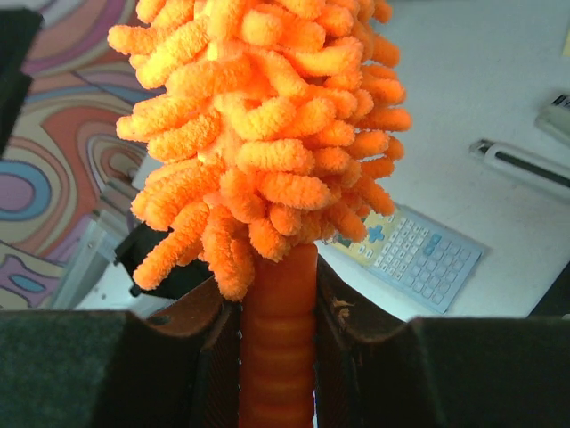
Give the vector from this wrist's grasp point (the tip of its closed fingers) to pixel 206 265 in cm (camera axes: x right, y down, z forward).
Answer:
(-8.9, 3.8, 26.0)

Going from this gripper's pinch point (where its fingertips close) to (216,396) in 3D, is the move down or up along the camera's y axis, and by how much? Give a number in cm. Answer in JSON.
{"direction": "down", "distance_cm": 1.9}

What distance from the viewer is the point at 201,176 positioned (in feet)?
0.313

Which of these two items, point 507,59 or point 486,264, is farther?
point 507,59

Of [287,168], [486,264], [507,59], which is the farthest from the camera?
[507,59]

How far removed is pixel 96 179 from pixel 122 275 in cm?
33.5

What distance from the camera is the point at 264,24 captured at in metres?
0.083

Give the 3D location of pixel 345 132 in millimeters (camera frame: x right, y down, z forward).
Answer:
(16, -22, 93)

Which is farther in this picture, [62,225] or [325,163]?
[62,225]

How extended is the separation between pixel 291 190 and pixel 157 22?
0.064m

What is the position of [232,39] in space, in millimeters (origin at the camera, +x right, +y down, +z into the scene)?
(-13, -46, 91)

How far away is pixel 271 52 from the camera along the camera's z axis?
91mm

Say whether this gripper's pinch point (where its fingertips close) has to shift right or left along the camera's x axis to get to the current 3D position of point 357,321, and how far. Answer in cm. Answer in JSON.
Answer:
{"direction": "right", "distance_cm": 1.8}

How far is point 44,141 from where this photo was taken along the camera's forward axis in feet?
1.809

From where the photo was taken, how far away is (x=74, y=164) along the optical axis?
59.9cm

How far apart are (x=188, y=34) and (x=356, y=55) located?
0.145 feet

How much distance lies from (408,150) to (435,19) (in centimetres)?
17.8

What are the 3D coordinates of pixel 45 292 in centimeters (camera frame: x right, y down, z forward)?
(-43.8, 13.6, 64.3)

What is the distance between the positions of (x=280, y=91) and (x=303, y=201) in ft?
0.095

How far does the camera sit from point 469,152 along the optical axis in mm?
389

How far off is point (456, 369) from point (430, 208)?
0.393m

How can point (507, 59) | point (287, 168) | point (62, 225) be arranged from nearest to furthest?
point (287, 168), point (507, 59), point (62, 225)

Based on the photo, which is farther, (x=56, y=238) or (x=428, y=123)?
(x=56, y=238)

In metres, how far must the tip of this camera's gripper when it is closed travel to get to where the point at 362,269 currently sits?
0.281

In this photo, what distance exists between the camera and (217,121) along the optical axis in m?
0.095

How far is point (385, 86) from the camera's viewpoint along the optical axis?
0.109m

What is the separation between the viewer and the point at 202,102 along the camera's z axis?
0.094m
